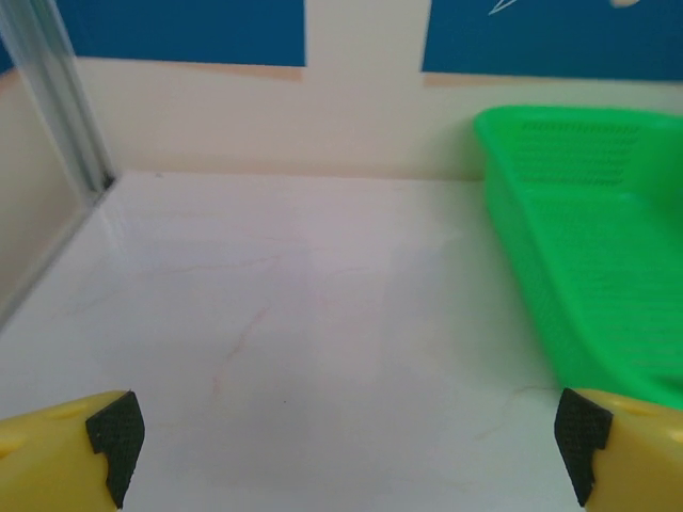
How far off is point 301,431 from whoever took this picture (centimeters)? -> It's 27.9cm away.
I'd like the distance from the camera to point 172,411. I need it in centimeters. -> I'd estimate 28.6cm.
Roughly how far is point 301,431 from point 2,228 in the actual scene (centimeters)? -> It's about 35.6cm.
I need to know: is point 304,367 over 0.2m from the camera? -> Yes
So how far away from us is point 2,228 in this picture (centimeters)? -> Maybe 40.2cm.
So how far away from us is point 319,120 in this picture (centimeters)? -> About 48.8cm from the camera.
